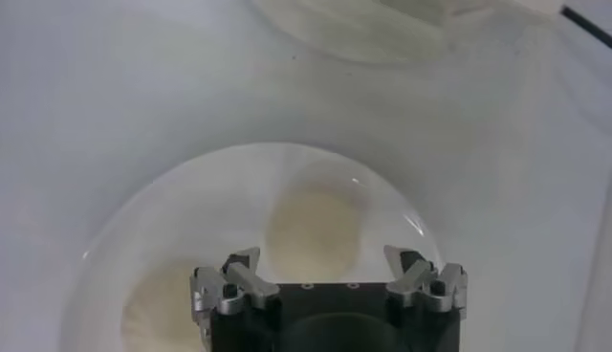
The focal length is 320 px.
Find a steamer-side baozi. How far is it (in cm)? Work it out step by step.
Location: (315, 231)
Opposite edges: (266, 232), (358, 239)
Apparent span = √((358 − 266)² + (239 − 232)²) = 92 px
Physical span ≈ 8.2 cm
Depth = focal length × physical span / apparent span = 320 × 8.2 / 92 = 28.5 cm
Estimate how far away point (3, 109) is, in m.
0.229
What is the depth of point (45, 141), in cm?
23.5
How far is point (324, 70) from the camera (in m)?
0.277
